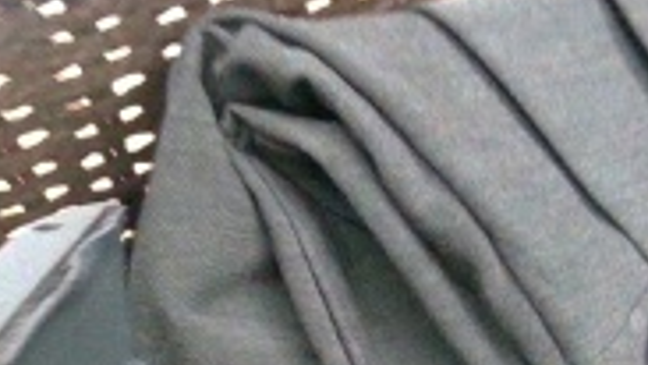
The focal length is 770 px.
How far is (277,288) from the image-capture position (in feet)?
0.605

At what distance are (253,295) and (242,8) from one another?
0.235ft

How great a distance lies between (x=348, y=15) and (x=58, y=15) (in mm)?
78

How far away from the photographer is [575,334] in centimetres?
17.4

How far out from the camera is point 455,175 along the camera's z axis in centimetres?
18.9

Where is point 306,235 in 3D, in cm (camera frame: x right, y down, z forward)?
(-0.4, 1.3, 18.5)

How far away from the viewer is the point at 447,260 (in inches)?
7.26

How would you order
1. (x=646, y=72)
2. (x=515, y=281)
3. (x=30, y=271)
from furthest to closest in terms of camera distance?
(x=646, y=72) → (x=515, y=281) → (x=30, y=271)

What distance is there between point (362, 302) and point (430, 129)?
0.046 meters

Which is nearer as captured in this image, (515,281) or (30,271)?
(30,271)

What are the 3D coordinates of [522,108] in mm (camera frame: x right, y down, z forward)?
(54, -20, 210)

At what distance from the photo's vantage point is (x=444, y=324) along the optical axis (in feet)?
0.589

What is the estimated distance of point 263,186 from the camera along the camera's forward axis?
0.614 ft

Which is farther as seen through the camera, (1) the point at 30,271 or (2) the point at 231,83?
(2) the point at 231,83

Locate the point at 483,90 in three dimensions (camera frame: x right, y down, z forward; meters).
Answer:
(0.044, -0.025, 0.212)

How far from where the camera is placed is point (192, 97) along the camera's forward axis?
19.4 centimetres

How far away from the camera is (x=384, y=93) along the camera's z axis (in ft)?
0.642

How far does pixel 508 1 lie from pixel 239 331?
0.128 meters

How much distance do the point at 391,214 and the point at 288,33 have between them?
0.053 meters

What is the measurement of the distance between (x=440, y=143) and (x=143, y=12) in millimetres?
78

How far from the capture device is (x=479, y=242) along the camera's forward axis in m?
0.183

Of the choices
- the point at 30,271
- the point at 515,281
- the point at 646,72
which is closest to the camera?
the point at 30,271
